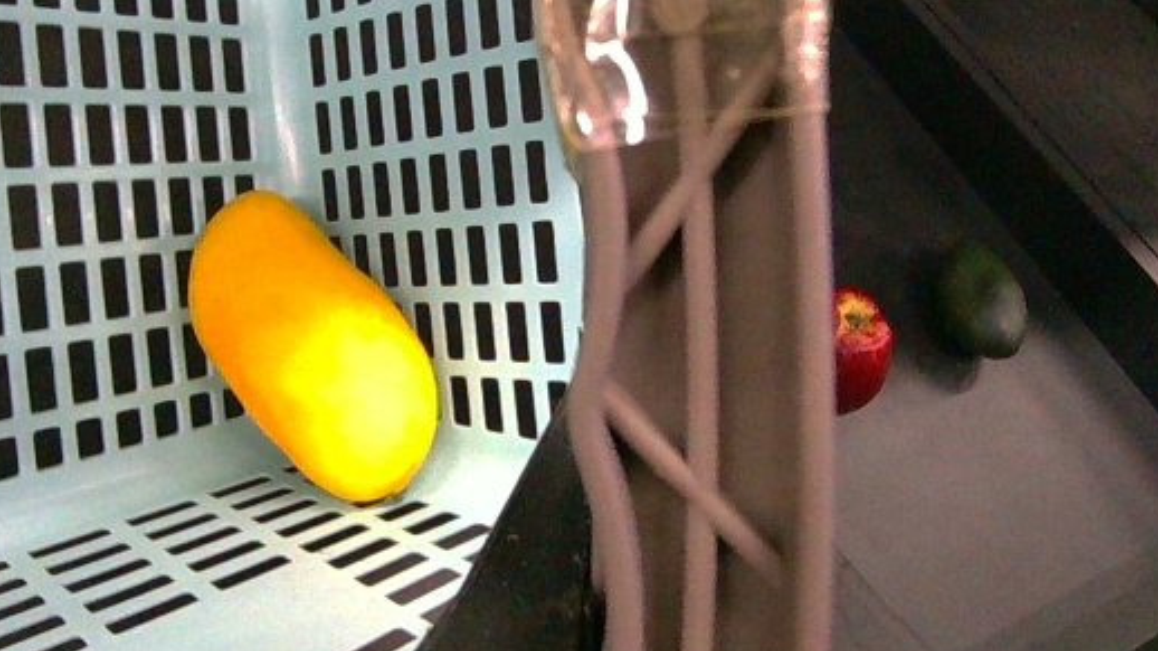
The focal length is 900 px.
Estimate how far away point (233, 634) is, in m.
0.225
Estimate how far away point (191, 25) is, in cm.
32.5
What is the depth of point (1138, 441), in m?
0.704
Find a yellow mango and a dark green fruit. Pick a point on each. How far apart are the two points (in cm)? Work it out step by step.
Yellow mango: at (311, 347), depth ≈ 27.5 cm
Dark green fruit: at (980, 305), depth ≈ 69.0 cm
Gap across the image ≈ 41.1 cm
Depth gap = 69.0 − 27.5 = 41.5 cm
Total distance = √(gap across the image² + depth gap²) = √(41.1² + 41.5²) = 58.4 cm
